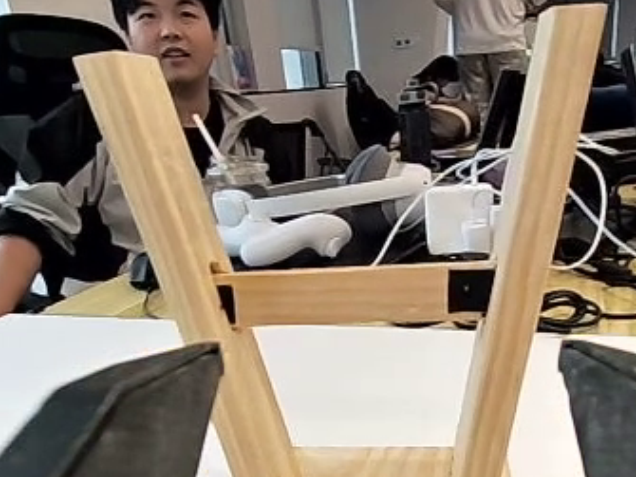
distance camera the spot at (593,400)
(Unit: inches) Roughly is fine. 3 in
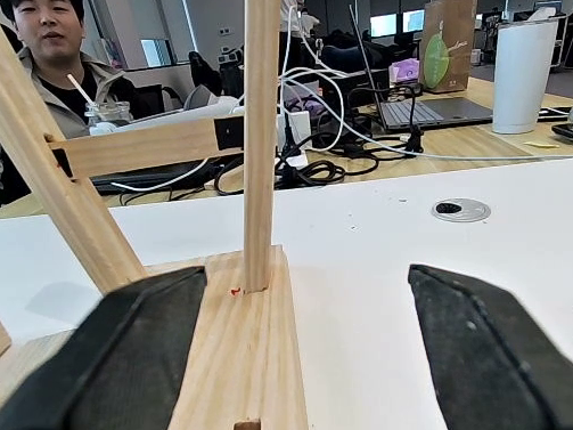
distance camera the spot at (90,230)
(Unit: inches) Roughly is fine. 9 in
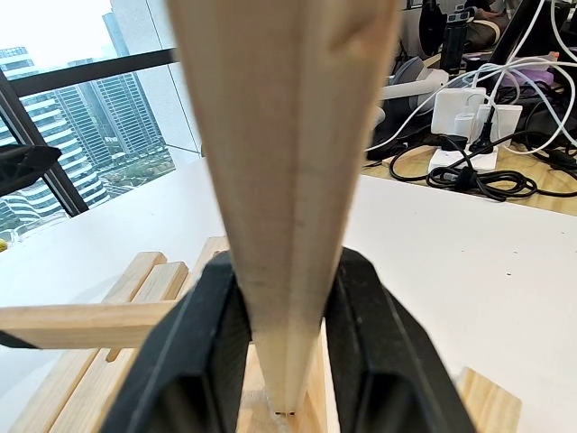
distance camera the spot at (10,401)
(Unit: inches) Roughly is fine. 9 in
